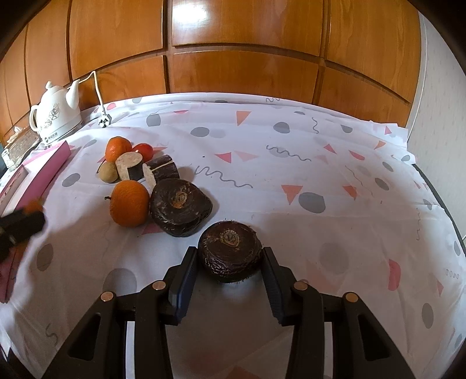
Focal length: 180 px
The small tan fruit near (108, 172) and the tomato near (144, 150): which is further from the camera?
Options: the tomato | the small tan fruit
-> the tomato
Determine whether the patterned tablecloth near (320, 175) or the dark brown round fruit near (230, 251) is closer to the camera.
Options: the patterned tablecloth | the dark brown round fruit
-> the dark brown round fruit
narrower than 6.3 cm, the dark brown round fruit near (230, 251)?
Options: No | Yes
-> Yes
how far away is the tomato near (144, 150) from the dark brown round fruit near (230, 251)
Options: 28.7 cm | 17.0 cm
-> 17.0 cm
